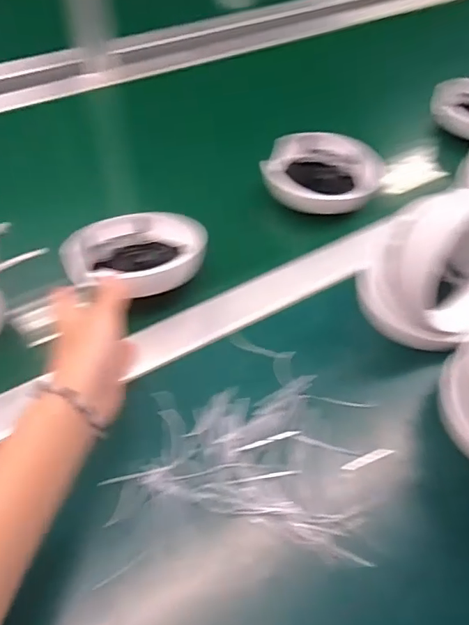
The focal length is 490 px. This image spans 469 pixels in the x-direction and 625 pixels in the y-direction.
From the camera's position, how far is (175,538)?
1.096 ft

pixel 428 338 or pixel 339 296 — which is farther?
pixel 339 296

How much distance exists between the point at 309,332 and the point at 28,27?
0.94 m

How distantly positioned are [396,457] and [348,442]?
0.119 feet

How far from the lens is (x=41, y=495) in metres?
0.28

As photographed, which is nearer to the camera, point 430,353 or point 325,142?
point 430,353

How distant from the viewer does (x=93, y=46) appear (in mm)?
720

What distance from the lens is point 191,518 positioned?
340 mm

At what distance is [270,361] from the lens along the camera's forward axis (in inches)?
16.82

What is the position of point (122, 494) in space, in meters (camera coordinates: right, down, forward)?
(-0.079, 0.129, 0.348)

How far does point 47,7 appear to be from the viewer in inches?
38.63

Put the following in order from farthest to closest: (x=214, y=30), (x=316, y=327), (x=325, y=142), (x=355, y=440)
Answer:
1. (x=214, y=30)
2. (x=325, y=142)
3. (x=316, y=327)
4. (x=355, y=440)

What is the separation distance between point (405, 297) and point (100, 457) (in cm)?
27.8

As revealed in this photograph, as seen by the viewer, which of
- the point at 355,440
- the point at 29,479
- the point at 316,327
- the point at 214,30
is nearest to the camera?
the point at 29,479

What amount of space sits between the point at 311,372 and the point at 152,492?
16.8cm

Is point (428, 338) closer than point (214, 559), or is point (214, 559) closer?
point (214, 559)

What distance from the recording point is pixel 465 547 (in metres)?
0.34

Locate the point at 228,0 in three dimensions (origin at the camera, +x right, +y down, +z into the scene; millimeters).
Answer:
(-15, -761, 1198)

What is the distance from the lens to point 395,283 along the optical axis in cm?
42.4

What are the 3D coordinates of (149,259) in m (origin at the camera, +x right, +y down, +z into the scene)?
(-0.083, -0.052, 0.480)

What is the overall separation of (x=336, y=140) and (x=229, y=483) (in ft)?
1.32

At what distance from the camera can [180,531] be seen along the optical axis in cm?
33.6

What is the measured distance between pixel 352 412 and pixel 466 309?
15.3cm
